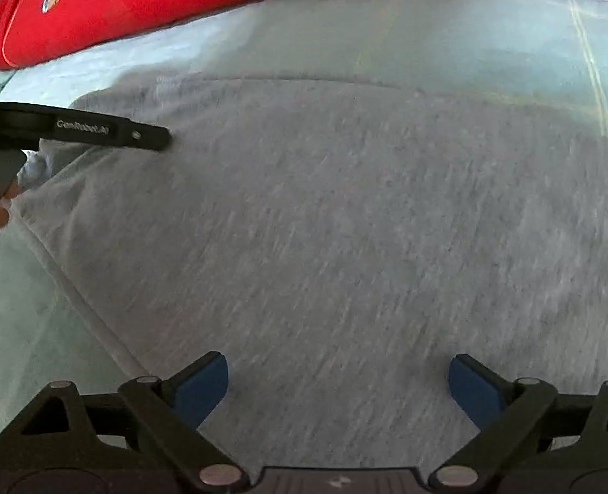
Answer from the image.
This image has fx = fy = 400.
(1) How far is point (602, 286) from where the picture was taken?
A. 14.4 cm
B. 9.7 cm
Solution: A
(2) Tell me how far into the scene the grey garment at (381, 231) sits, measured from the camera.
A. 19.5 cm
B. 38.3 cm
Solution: A
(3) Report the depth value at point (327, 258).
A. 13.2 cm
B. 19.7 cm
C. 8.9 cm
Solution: B
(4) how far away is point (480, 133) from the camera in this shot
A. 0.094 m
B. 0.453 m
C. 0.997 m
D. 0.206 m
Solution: D
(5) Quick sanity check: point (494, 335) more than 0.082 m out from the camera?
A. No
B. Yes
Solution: B
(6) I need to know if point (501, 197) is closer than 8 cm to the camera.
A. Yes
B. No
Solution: B
